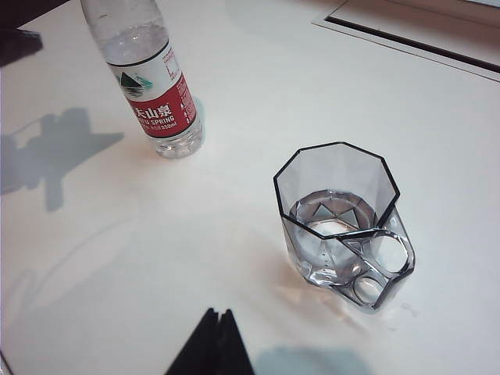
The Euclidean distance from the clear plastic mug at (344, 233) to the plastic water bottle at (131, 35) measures 22.4 cm.
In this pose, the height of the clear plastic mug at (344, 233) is 10.0 cm.
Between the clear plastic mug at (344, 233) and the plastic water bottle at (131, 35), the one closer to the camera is the clear plastic mug.
